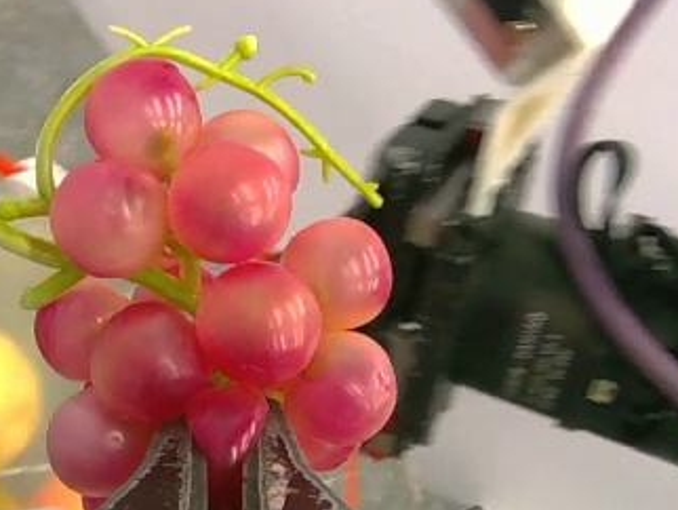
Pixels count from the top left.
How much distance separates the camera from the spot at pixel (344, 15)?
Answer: It's 73.2 centimeters away.
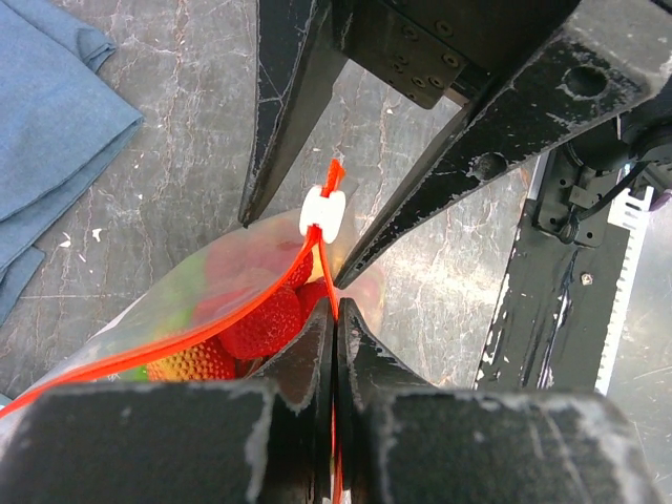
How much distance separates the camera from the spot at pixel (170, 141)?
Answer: It's 35.1 centimeters away.
